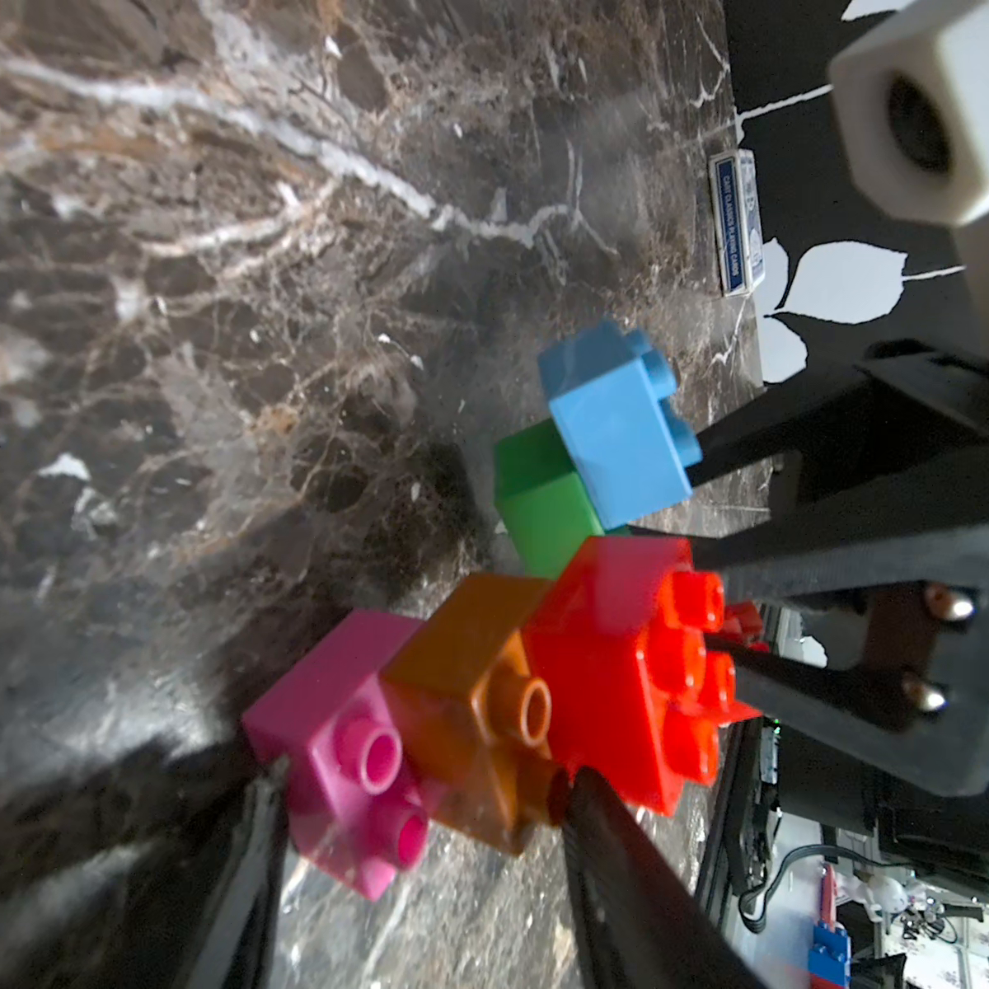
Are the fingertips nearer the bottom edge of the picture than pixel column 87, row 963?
no
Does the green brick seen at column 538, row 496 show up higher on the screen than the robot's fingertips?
yes
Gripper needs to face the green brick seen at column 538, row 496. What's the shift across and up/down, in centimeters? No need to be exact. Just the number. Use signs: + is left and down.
(-3, -3)
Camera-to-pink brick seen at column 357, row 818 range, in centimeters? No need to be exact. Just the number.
9
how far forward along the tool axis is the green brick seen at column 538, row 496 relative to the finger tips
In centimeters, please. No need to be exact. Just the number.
4
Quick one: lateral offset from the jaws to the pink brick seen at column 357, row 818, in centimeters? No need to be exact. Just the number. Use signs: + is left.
1
